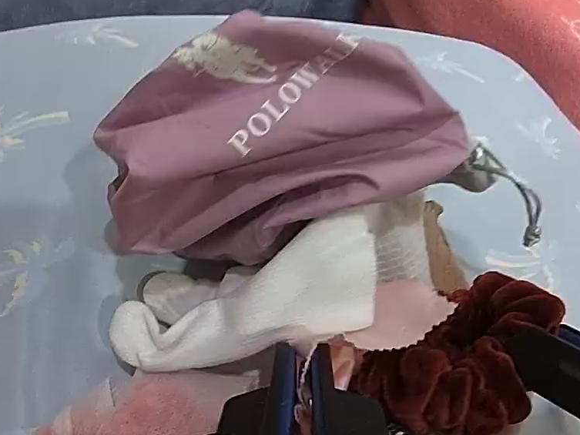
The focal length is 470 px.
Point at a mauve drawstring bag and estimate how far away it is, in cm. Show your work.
Location: (265, 127)
Edges: (215, 28), (305, 222)
Apparent size = √((305 - 215)² + (222 - 28)²) = 214 px
True size ≈ 6.0 cm
Distance = focal length · true size / apparent size = 470 · 6.0 / 214 = 13.2 cm
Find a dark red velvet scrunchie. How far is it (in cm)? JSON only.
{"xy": [453, 384], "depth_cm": 13.3}
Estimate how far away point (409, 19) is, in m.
0.539
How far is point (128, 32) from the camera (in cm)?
27.7
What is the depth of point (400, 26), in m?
0.560
